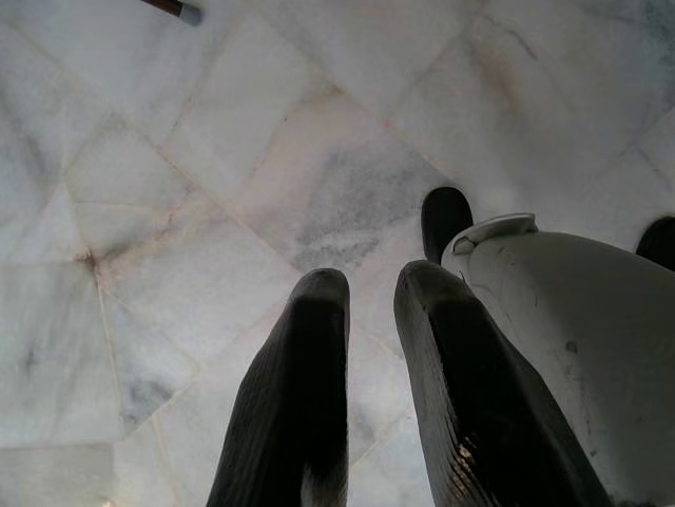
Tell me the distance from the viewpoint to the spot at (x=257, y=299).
~26.7 inches
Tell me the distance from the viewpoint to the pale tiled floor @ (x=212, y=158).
~26.5 inches
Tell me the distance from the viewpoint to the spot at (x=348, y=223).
~25.4 inches
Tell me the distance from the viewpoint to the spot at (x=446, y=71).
~24.0 inches
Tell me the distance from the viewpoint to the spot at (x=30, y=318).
~28.9 inches
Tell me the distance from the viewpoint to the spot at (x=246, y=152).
~26.1 inches
